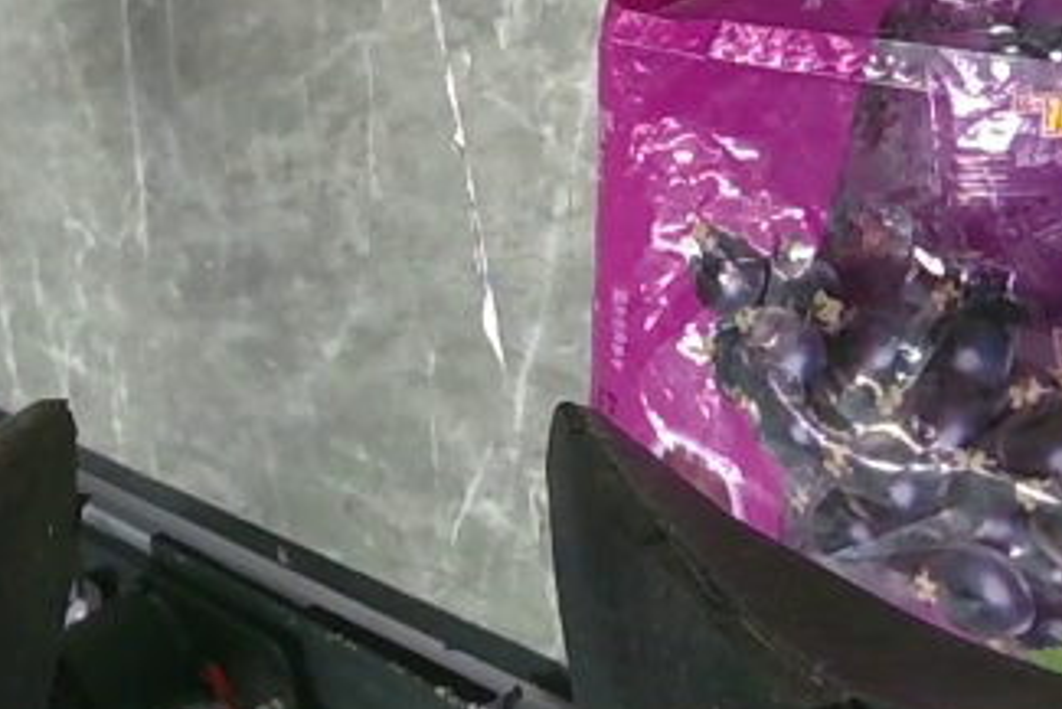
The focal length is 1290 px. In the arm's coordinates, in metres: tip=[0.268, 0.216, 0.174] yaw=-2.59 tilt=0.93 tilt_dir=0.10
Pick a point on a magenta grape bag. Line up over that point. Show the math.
Magenta grape bag: pixel (988, 220)
Going straight down, the gripper lands at: (789, 202)
Gap right in the image ≈ 0.028 m
Gap up in the image ≈ 0.007 m
Image right, in the arm's axes = (cos(yaw), sin(yaw)) = (cos(-2.59), sin(-2.59)) = (-0.852, -0.524)
Image up, in the arm's axes = (-sin(yaw), cos(yaw)) = (0.524, -0.852)
Move = gap right * image right + gap up * image up = 0.028 * (-0.852, -0.524) + 0.007 * (0.524, -0.852) = (-0.020, -0.021) m
New position = tip + move = (0.268, 0.216) + (-0.020, -0.021) = (0.248, 0.195) m
Distance to move = sqrt((-0.020)^2 + (-0.021)^2) = 0.029 m
Already lined up (within 0.02 m)? 0.029 >= 0.02, so no
